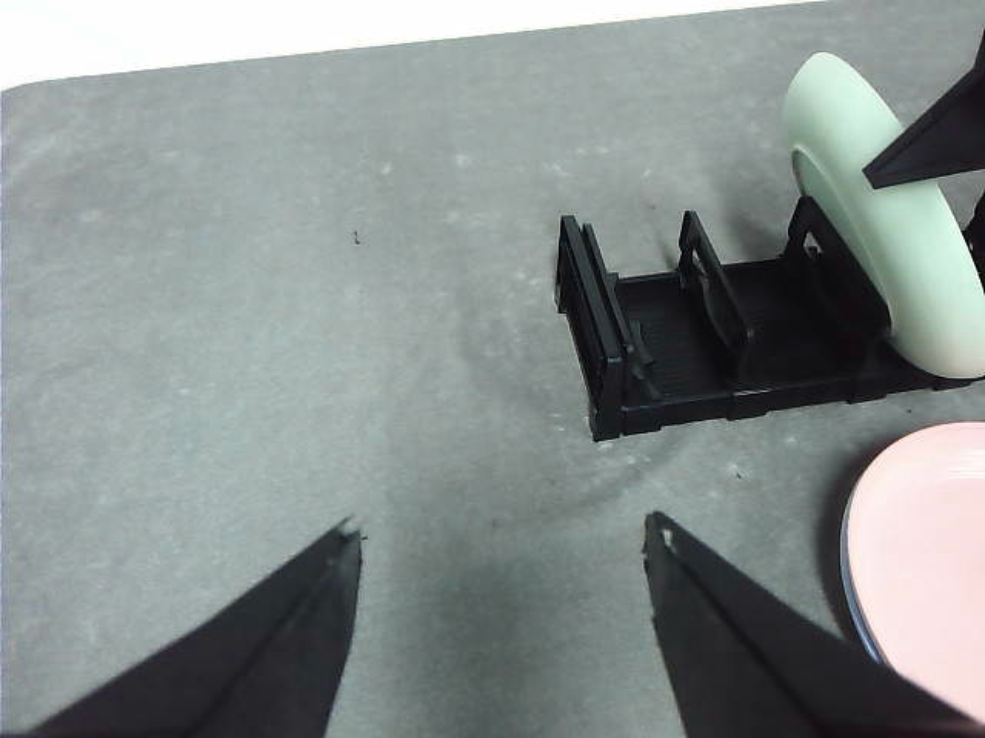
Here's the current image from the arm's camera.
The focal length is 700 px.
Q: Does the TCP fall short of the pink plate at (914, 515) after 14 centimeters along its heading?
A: yes
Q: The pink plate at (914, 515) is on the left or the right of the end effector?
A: right
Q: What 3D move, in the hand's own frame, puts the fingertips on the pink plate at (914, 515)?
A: 22.3 centimeters to the right, 13.8 centimeters down, 22.7 centimeters forward
